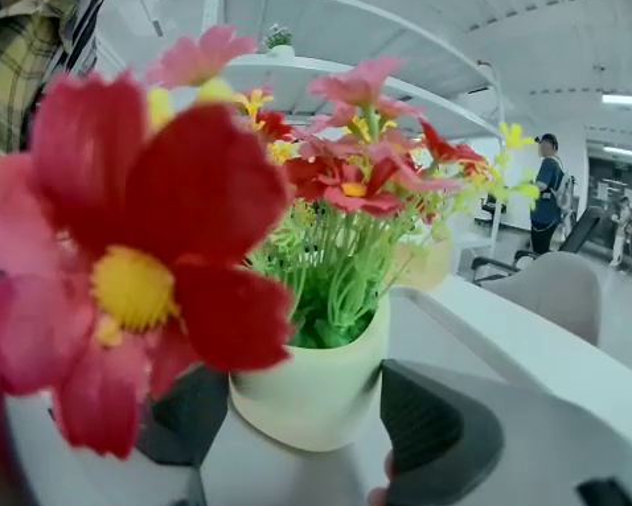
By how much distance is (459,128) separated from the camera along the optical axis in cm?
127.1

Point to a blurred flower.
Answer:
[130, 249]

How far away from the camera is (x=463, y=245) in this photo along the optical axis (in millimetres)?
1287

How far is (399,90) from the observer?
0.821 metres

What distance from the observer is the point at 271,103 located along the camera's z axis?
102.8cm

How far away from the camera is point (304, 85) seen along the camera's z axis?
2.695 ft

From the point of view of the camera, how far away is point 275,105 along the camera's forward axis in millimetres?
1047
